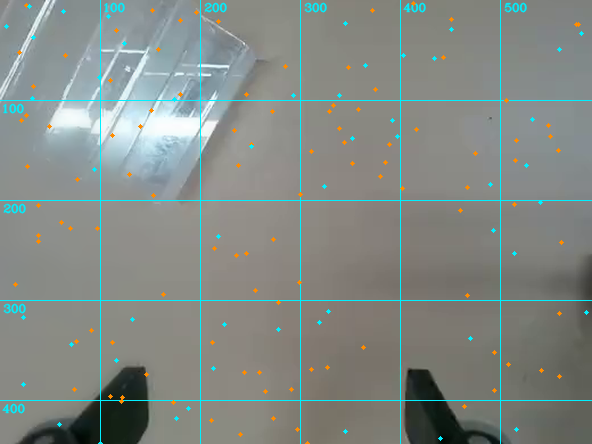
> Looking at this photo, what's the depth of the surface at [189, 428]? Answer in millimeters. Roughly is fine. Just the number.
692
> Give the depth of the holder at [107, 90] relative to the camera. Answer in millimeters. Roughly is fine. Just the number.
605
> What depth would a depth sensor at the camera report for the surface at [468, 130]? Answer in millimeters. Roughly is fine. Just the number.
616
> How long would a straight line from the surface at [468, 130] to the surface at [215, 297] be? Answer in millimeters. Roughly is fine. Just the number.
438
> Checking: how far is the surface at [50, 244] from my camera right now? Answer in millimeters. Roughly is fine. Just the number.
660
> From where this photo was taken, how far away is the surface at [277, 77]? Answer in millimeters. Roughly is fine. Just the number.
617
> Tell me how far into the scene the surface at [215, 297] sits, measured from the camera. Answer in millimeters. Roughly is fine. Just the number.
662
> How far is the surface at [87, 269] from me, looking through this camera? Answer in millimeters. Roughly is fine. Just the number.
664
